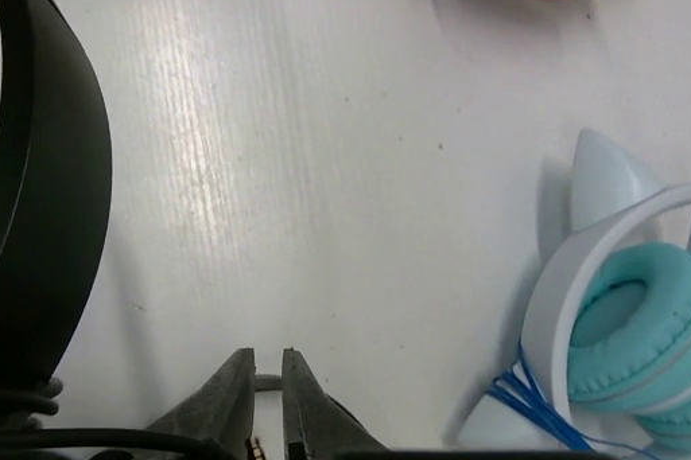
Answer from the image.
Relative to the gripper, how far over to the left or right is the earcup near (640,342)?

From here, 156 millimetres to the right.

